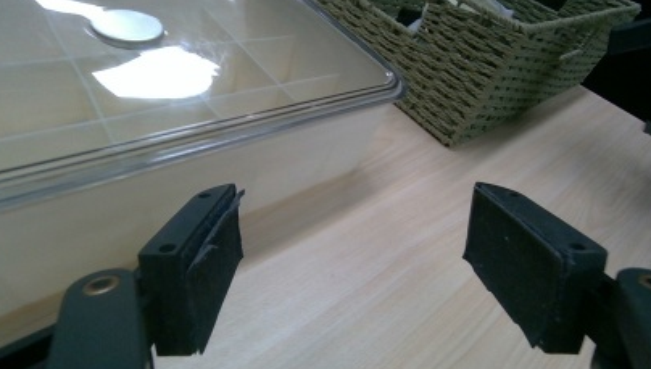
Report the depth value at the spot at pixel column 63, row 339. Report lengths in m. Estimated at 0.053 meters.
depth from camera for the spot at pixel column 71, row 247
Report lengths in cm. Looks like 14.7 centimeters.
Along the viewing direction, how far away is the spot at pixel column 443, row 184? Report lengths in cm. Estimated at 29.9 centimeters.
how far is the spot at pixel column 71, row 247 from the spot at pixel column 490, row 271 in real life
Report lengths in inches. Close to 6.4 inches.
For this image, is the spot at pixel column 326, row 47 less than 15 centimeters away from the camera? no
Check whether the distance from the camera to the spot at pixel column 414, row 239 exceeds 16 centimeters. yes
